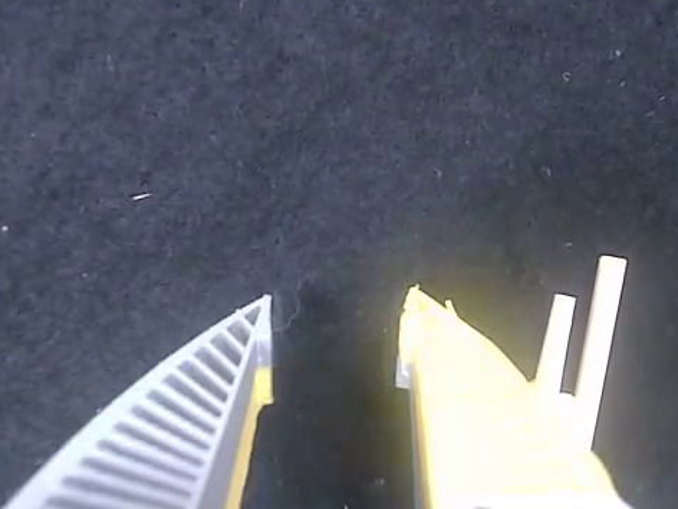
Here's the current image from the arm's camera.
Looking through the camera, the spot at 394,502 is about 5.7in away.
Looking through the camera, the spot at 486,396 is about 4.0in away.
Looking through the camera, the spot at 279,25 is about 5.2in away.
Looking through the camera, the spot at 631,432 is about 6.0in away.
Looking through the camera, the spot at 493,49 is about 5.5in away.
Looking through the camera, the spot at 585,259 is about 5.8in away.
